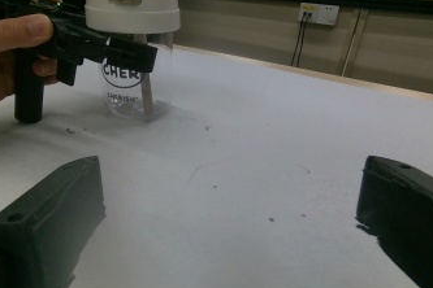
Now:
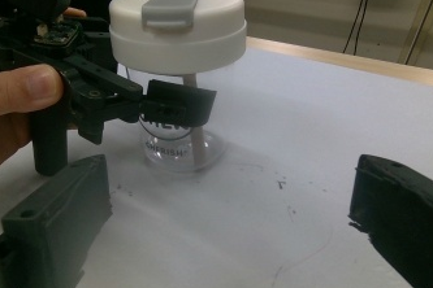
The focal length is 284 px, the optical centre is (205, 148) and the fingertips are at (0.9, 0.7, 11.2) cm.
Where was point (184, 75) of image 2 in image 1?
[135, 35]
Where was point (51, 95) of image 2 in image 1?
[45, 34]
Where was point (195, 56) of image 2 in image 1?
[143, 21]
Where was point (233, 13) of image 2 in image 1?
out of view
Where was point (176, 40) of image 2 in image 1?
[130, 9]
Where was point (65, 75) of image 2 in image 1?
[55, 21]
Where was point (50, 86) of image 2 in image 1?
[45, 27]
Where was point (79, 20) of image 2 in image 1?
[59, 4]
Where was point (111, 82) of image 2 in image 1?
[84, 32]
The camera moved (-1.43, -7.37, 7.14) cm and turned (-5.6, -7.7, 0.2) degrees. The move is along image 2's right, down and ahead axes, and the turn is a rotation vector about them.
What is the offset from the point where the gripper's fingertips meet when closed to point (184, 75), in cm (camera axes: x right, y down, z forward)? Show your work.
Same point in image 1: (135, 35)
Lens distortion: small
Without the rotation = (135, 35) rotated by (5.6, 7.7, -0.2) degrees = (172, 5)
Disparity in y = 5 - 75 = -70 px
Pixels from centre = 5 - 148 = -143 px
Depth = (focal length * move down - pixels from centre * move ahead) / disparity = (284 * (-7.37) - (-143) * 7.14) / (-70) = (-2093.08 - (-1021.02)) / (-70) = -1072.06 / (-70) = 15.3 cm
Right of the camera = (x - centre x) * depth / focal length = (184 - 205) * 15.3 / 284 = -1.1 cm
Down from the camera = (y - centre y) * depth / focal length = (75 - 148) * 15.3 / 284 = -3.9 cm
Offset = (right, down, depth) - fingertips = (-1.1, -3.9, 15.3) - (0.9, 0.7, 11.2) = (-2.0, -4.6, 4.1) cm
Between the fingers? no
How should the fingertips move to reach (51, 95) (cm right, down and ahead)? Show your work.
Same point in image 1: (45, 34)
Lens distortion: small
Without the rotation = (45, 34) rotated by (5.6, 7.7, -0.2) degrees = (86, 10)
Disparity in y = 10 - 95 = -85 px
Pixels from centre = 10 - 148 = -138 px
Depth = (focal length * move down - pixels from centre * move ahead) / disparity = (284 * (-7.37) - (-138) * 7.14) / (-85) = (-2093.08 - (-985.32)) / (-85) = -1107.76 / (-85) = 13.0 cm
Right of the camera = (x - centre x) * depth / focal length = (51 - 205) * 13.0 / 284 = -7.0 cm
Down from the camera = (y - centre y) * depth / focal length = (95 - 148) * 13.0 / 284 = -2.4 cm
Offset = (right, down, depth) - fingertips = (-7.0, -2.4, 13.0) - (0.9, 0.7, 11.2) = (-7.9, -3.1, 1.8) cm
Between the fingers? no
